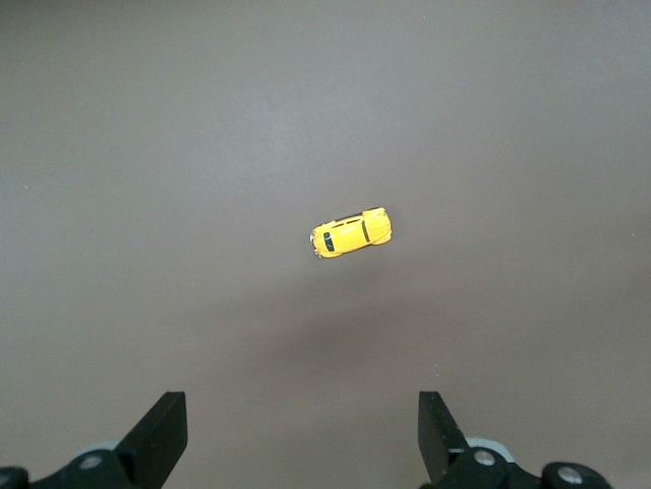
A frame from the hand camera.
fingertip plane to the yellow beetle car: 357mm
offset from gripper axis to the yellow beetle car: 30mm right, 50mm up
